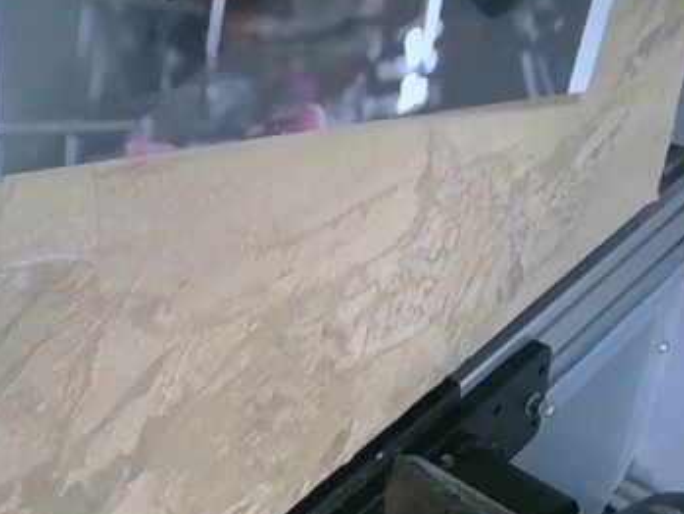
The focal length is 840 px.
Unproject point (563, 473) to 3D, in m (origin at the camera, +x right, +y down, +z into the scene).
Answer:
(0.147, 0.147, 0.596)

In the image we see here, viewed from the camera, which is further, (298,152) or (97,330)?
(298,152)

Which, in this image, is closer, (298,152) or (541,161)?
(298,152)

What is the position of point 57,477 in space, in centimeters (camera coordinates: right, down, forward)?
(-8.2, 6.4, 23.1)

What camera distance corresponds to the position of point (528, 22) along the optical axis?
13.10 inches

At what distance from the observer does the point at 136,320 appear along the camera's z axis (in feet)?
0.767

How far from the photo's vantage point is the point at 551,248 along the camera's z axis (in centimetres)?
44.2

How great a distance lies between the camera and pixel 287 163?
0.861 feet

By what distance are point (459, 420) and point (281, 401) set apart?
141 millimetres

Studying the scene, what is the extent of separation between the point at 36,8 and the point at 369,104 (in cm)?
12.7

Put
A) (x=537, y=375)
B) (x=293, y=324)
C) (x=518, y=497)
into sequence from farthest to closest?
(x=537, y=375) > (x=518, y=497) > (x=293, y=324)

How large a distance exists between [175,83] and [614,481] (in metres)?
0.599

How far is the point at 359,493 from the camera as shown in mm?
383

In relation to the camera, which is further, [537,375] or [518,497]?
[537,375]

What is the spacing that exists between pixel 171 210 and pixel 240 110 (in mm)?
33

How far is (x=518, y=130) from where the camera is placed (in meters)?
0.368

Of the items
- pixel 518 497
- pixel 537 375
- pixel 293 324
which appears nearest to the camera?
pixel 293 324

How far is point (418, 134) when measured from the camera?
313 mm

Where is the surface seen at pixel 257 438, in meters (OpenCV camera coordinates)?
(-0.031, 0.066, 0.302)

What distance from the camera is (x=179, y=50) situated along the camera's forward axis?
0.210m

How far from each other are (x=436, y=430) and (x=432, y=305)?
7.8 cm

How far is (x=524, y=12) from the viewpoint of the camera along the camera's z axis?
1.078 ft

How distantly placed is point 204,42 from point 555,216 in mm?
258
